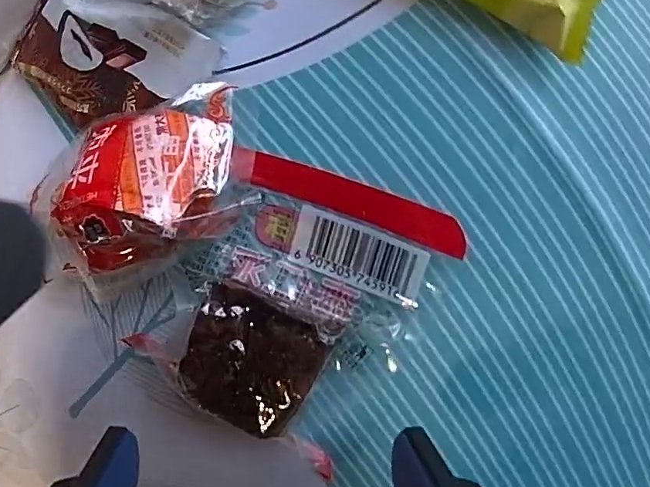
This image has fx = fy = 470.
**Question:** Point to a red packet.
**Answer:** [140, 199]

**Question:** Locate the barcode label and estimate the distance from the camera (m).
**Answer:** [361, 252], 0.12 m

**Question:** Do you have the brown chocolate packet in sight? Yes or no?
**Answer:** Yes

